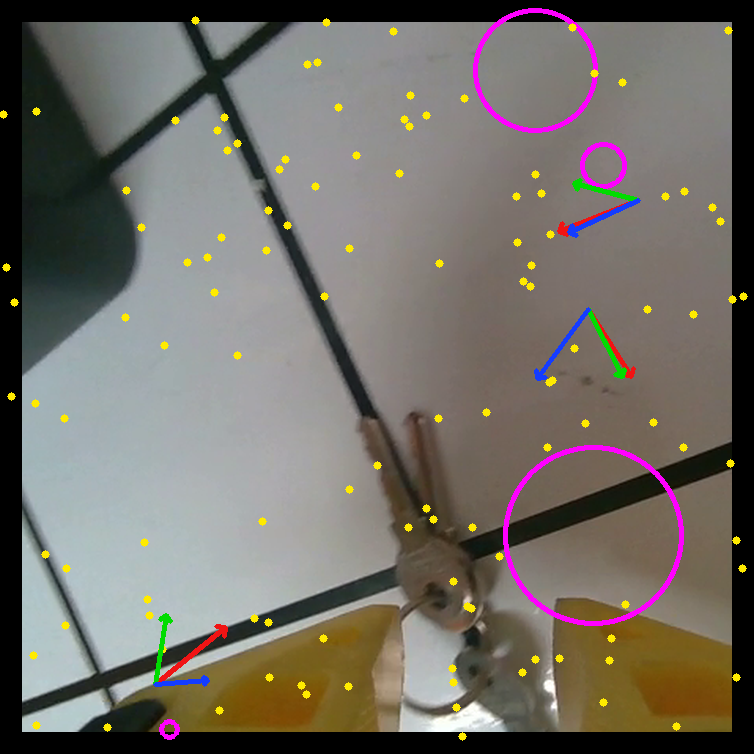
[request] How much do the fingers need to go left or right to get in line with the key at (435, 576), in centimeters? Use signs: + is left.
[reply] 0.7
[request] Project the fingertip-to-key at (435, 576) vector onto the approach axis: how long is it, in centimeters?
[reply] 1.9
